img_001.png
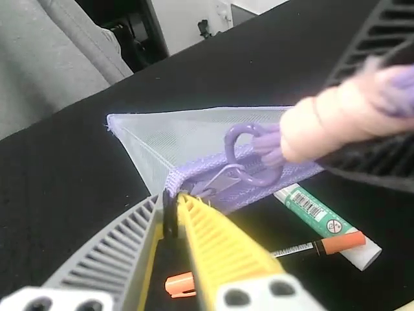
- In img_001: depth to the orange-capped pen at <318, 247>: 20.5 cm
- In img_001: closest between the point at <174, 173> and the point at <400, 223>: The point at <174, 173>
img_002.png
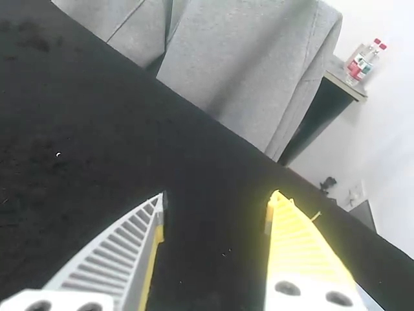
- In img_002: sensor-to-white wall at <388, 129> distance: 131.3 cm
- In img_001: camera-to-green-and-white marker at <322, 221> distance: 21.6 cm
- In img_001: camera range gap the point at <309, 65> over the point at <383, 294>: 18.1 cm
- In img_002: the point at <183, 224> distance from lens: 29.4 cm
